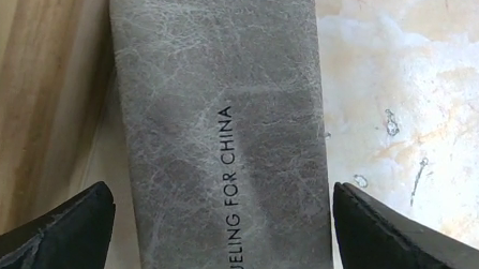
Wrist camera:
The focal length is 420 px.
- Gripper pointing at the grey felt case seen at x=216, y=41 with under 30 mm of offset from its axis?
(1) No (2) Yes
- 1
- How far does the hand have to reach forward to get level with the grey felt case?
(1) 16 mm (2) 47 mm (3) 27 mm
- 3
